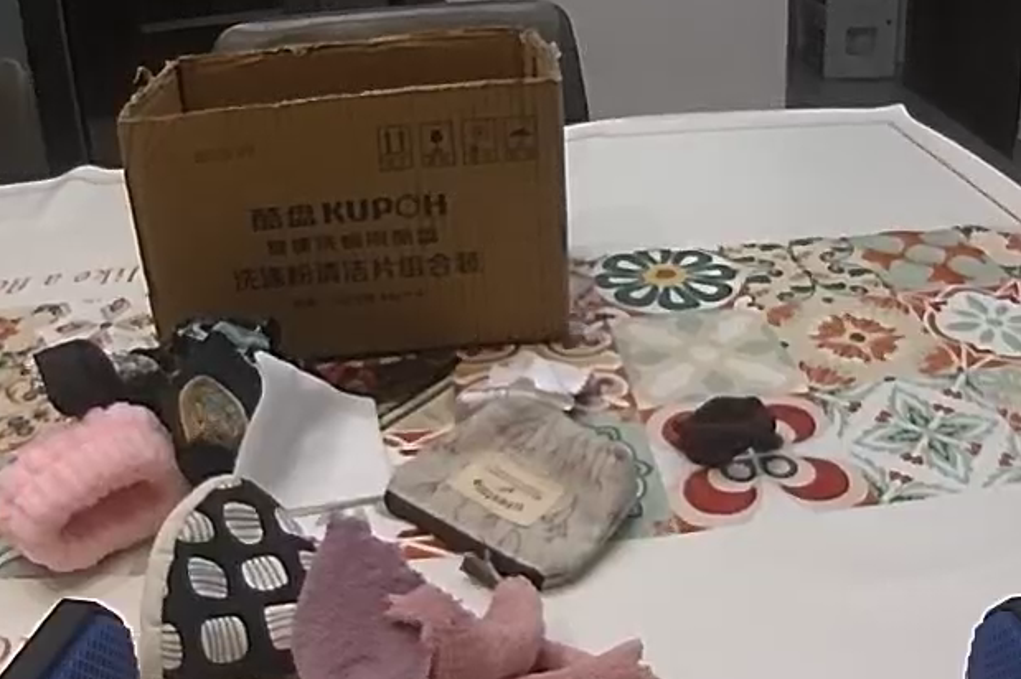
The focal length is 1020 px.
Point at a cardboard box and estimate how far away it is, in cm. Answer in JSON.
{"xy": [366, 196], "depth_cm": 51.6}
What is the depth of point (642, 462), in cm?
46.9
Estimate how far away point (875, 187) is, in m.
0.777
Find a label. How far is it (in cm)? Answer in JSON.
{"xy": [522, 495], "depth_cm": 43.1}
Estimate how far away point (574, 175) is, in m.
0.821
